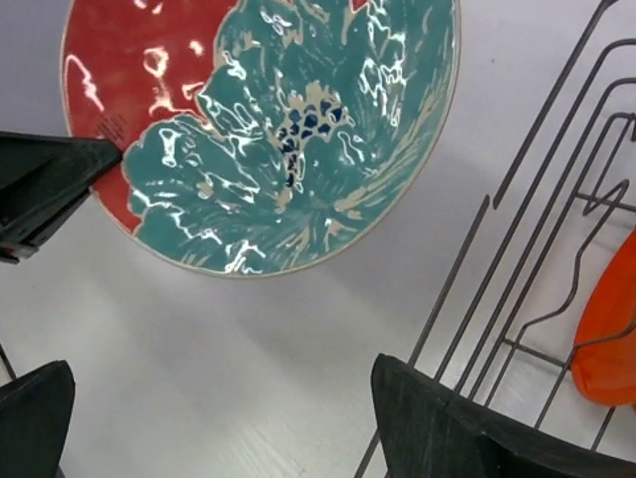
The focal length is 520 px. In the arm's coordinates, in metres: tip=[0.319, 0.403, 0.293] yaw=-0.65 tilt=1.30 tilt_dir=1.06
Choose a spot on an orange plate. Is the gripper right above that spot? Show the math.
Orange plate: at (615, 372)
Where the gripper would land: (399, 454)
Offset right in the image ≈ 0.126 m
Offset up in the image ≈ 0.026 m
Image right, in the arm's axes = (cos(yaw), sin(yaw)) = (cos(-0.65), sin(-0.65)) = (0.796, -0.605)
Image up, in the arm's axes = (-sin(yaw), cos(yaw)) = (0.605, 0.796)
Move = offset right × image right + offset up × image up = 0.126 × (0.796, -0.605) + 0.026 × (0.605, 0.796) = (0.116, -0.056) m
Target = tip + move = (0.319, 0.403) + (0.116, -0.056) = (0.435, 0.347) m
Length of the move = √(0.116² + (-0.056)²) = 0.129 m
Lined up (within 0.02 m)? 0.129 ≥ 0.02, so no
